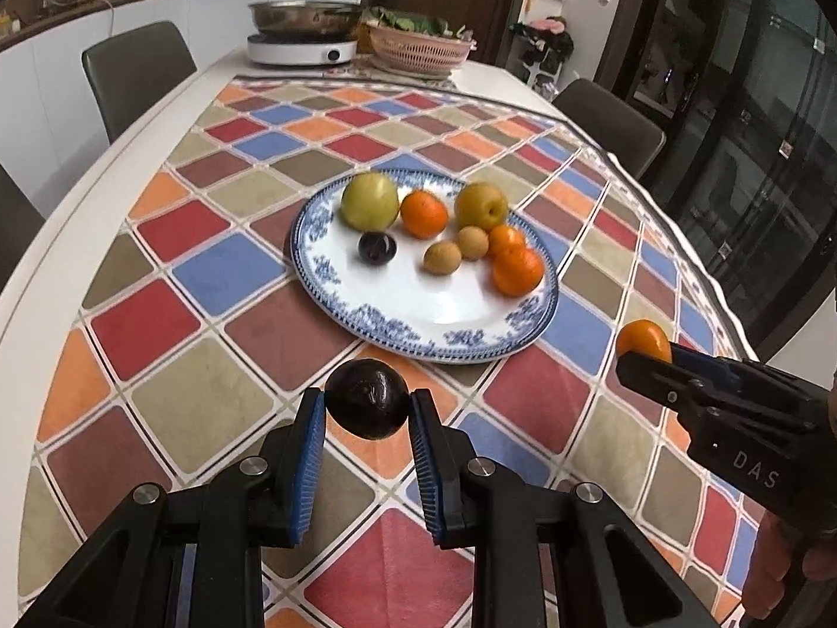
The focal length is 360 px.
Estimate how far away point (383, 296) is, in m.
0.252
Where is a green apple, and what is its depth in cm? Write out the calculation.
Position in the image: (369, 200)
Edge pixels: (341, 202), (399, 202)
Span in pixels = 399 - 341 = 58 px
Actual span ≈ 4.7 cm
Depth = focal length × actual span / span in pixels = 360 × 4.7 / 58 = 29.2 cm
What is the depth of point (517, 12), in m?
1.526
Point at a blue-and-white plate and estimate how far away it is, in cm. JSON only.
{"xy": [457, 320], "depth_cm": 24.7}
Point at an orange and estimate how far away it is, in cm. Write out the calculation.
Position in the image: (424, 216)
Edge pixels: (405, 197), (440, 232)
Span in pixels = √((440 - 405)² + (232 - 197)²) = 49 px
Actual span ≈ 4.0 cm
Depth = focal length × actual span / span in pixels = 360 × 4.0 / 49 = 29.4 cm
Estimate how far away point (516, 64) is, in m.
1.742
